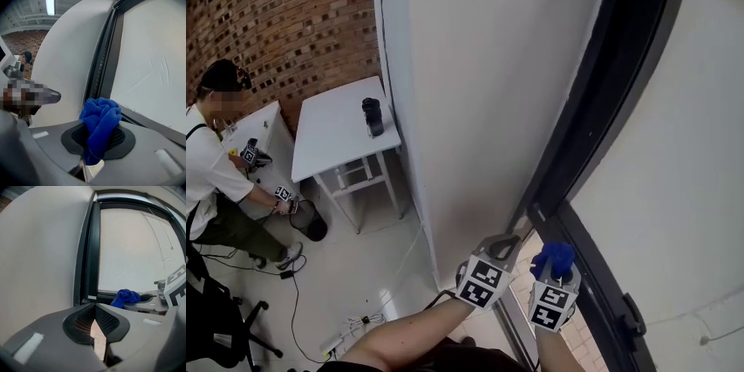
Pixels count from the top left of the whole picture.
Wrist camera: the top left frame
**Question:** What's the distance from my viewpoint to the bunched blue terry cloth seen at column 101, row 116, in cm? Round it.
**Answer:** 8 centimeters, roughly.

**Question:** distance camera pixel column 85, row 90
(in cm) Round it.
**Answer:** Close to 26 centimeters.

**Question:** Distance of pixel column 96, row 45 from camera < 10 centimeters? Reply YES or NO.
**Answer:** NO

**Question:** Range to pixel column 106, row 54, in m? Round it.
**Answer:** Around 0.19 meters.

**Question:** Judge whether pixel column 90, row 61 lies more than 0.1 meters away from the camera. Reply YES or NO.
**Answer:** YES

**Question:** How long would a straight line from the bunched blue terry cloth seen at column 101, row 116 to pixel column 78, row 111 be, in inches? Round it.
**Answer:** Around 10 inches, point to point.

